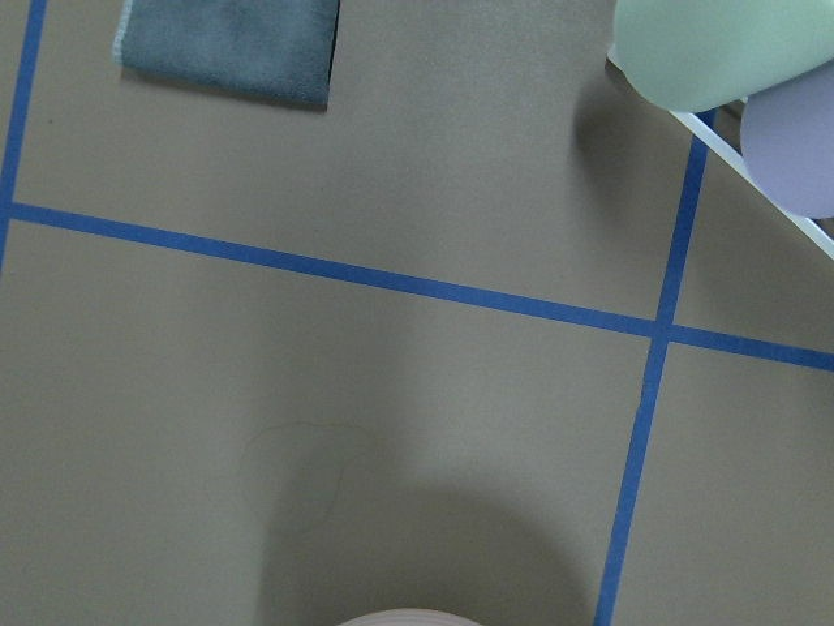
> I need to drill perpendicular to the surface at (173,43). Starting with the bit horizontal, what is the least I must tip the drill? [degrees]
83
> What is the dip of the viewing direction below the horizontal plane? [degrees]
86
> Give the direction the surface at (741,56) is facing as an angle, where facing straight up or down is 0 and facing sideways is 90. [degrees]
85
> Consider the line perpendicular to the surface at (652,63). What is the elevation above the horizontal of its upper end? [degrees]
9
